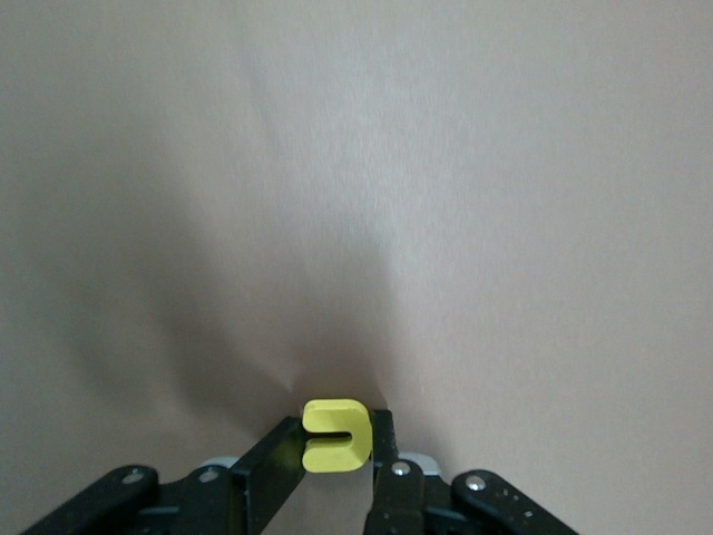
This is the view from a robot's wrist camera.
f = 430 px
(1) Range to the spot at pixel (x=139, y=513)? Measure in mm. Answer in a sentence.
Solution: From the lens, the spot at pixel (x=139, y=513) is about 99 millimetres away.
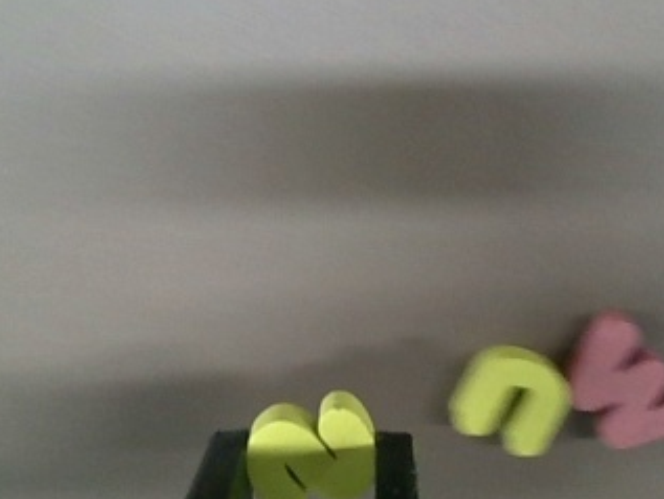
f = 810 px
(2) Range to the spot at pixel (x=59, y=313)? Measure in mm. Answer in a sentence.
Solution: From the lens, the spot at pixel (x=59, y=313) is about 209 millimetres away.
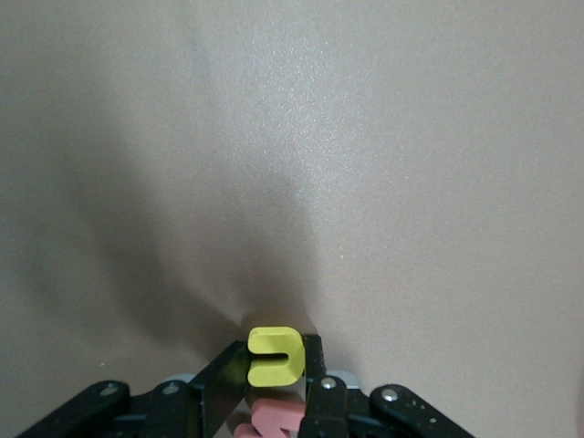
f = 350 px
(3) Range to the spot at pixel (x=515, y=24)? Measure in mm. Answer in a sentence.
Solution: From the lens, the spot at pixel (x=515, y=24) is about 152 millimetres away.
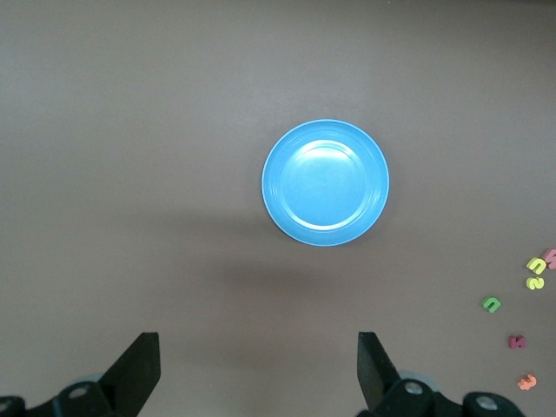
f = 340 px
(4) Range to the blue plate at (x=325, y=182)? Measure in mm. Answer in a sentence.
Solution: From the lens, the blue plate at (x=325, y=182) is about 542 millimetres away.
